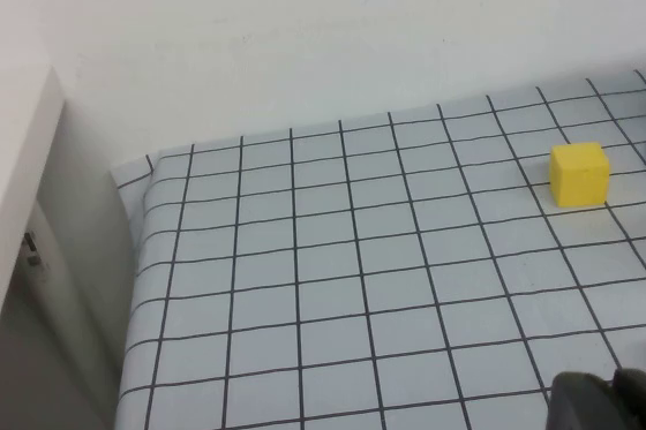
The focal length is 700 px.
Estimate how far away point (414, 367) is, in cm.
47.0
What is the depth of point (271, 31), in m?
0.675
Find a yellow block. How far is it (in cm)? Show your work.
Location: (579, 174)
Opposite edges: (580, 143), (580, 208)
Size in pixels = 208 - 143 = 65 px
Real size ≈ 5.3 cm
Distance = focal length * real size / size in pixels = 700 * 5.3 / 65 = 57.1 cm
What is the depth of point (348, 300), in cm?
52.8
